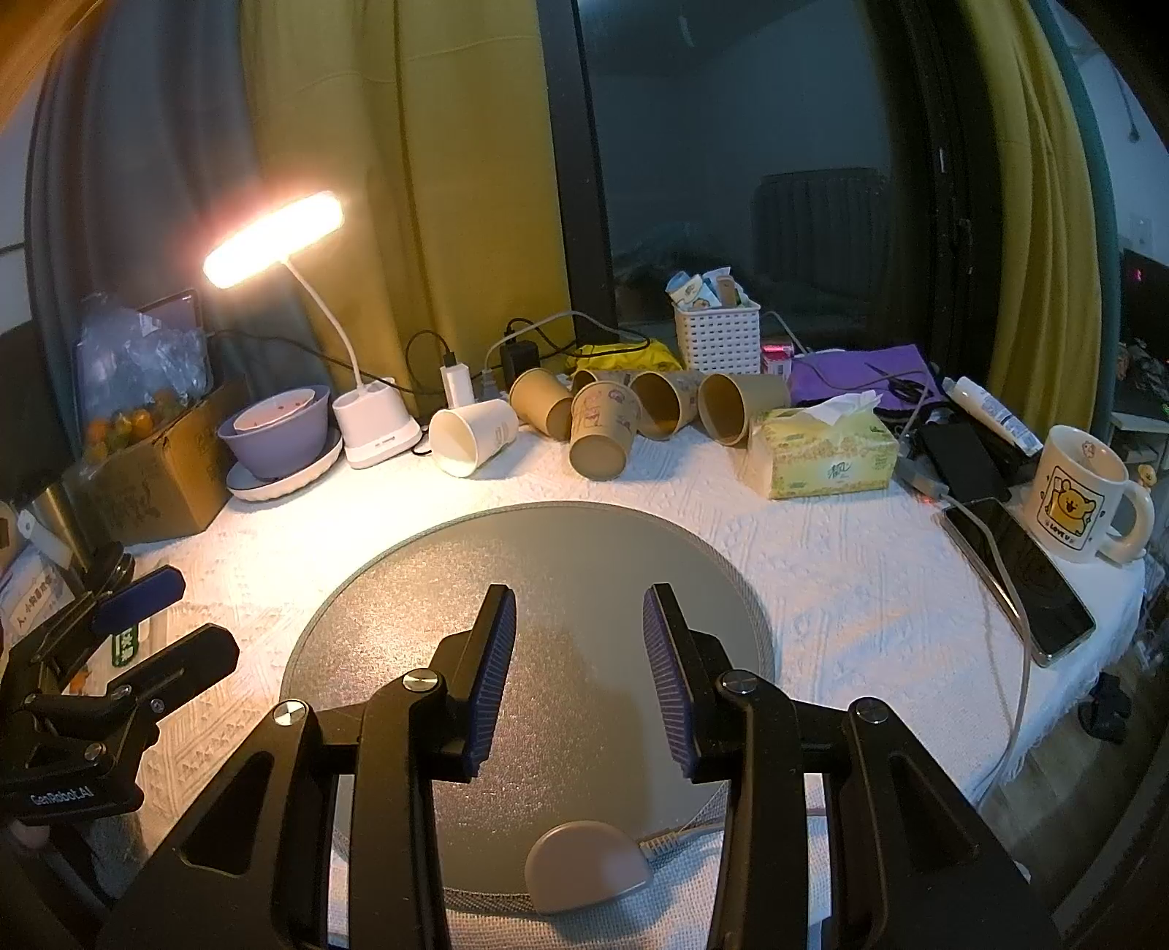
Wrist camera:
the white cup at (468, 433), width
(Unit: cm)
Close to 6.2 cm.
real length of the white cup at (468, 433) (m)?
I'd say 0.097 m.
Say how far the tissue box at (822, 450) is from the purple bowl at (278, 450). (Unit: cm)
About 56.9 cm.
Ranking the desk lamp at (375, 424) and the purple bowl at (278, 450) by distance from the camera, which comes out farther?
The desk lamp, I'd say.
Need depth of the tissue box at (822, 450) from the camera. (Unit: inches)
Depth: 12.7 in.
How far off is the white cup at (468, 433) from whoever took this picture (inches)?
Approximately 17.0 in.
